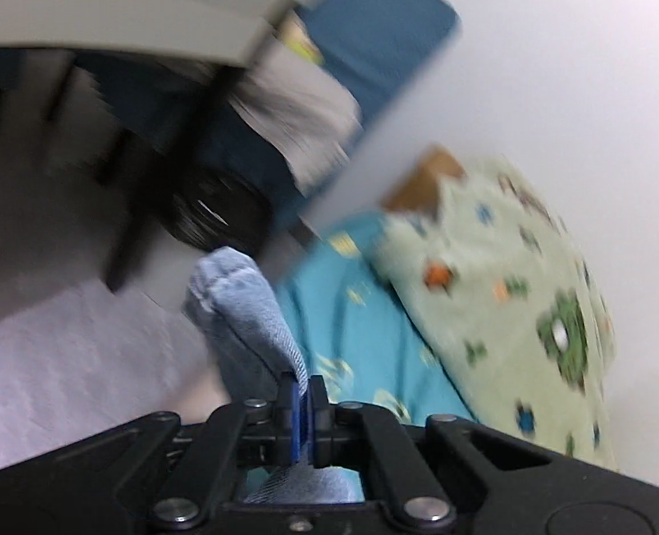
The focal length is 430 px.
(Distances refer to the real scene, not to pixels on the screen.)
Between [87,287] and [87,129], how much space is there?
573 millimetres

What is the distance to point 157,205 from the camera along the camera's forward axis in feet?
2.256

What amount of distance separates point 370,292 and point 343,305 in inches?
3.61

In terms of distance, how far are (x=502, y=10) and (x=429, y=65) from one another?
0.277m

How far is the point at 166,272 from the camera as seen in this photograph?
0.810m

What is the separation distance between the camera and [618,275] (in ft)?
3.523

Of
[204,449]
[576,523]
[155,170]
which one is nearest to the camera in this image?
[576,523]

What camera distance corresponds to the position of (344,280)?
2.089 ft

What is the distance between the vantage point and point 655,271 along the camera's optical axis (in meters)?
1.025

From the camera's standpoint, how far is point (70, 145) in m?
0.957

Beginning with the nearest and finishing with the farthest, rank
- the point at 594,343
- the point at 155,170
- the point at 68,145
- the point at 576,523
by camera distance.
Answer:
1. the point at 576,523
2. the point at 155,170
3. the point at 594,343
4. the point at 68,145

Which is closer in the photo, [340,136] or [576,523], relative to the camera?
[576,523]

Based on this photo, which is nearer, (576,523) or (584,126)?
(576,523)

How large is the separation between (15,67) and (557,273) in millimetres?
1232

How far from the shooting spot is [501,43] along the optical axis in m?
0.976

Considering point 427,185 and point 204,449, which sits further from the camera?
point 427,185

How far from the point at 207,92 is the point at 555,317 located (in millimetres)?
702

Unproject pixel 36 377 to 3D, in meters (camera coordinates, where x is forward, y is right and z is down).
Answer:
(0.567, -0.486, 0.181)

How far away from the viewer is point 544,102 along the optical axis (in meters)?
0.995

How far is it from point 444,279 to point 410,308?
7.2cm

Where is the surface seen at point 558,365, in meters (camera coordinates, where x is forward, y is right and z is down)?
(0.677, 0.419, 0.172)

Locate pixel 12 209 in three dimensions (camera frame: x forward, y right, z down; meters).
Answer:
(0.722, -0.678, -0.135)

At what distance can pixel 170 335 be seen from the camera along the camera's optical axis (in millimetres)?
826
